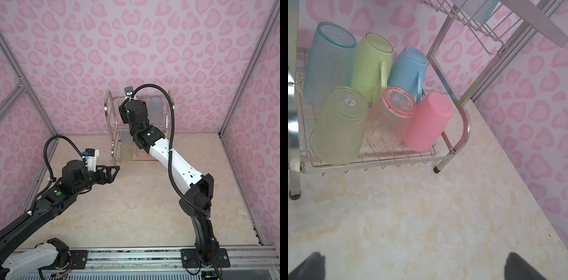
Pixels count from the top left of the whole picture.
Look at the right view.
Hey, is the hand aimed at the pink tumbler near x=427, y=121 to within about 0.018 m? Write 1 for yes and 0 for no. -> 0
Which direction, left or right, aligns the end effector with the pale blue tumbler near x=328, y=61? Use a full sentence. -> Measured against the claw, the pale blue tumbler near x=328, y=61 lies left.
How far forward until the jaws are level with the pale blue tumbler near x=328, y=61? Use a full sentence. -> Looking down the gripper's axis, the fingertips are behind the pale blue tumbler near x=328, y=61 by 25.6 cm.
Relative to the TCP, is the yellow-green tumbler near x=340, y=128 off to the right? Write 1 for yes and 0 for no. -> 0
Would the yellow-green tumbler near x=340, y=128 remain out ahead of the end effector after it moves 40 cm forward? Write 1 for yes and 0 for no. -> 0
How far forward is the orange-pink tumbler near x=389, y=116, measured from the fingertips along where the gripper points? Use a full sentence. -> Along the tool axis, the orange-pink tumbler near x=389, y=116 sits beyond the tool tip by 24.2 cm.
